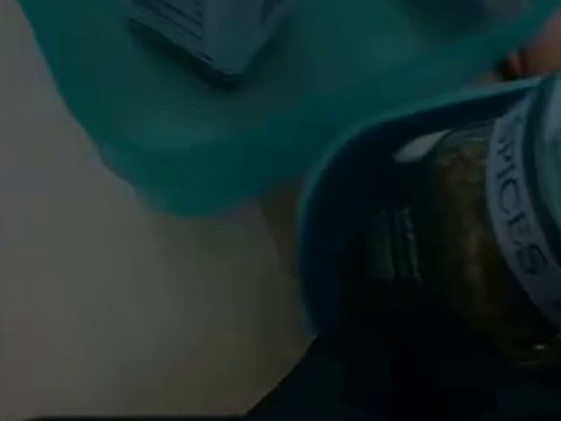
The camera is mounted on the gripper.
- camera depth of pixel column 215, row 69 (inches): 6.7
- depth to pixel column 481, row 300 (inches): 3.3
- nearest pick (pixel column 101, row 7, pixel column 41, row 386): pixel column 41, row 386
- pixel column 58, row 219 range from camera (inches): 6.5
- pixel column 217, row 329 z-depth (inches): 6.3
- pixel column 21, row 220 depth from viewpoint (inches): 6.4
